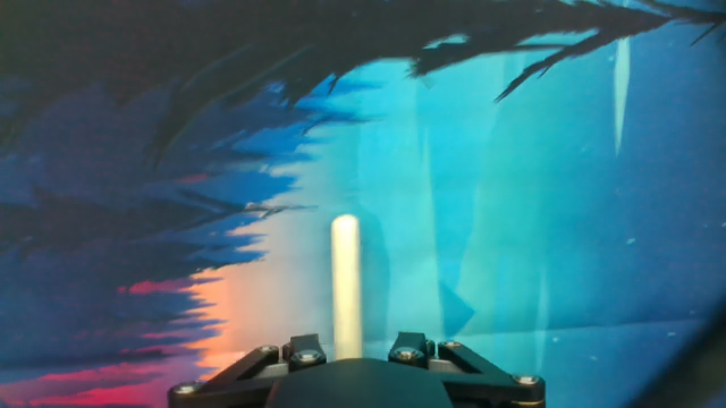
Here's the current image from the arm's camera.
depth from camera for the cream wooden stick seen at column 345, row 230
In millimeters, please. around 284 mm
